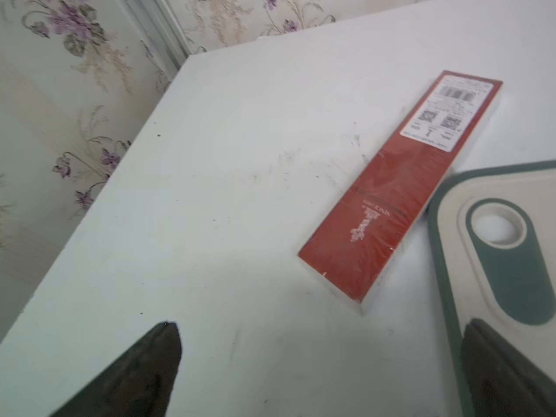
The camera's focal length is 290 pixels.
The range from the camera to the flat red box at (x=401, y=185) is 20.4 cm.
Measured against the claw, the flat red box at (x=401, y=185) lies right.
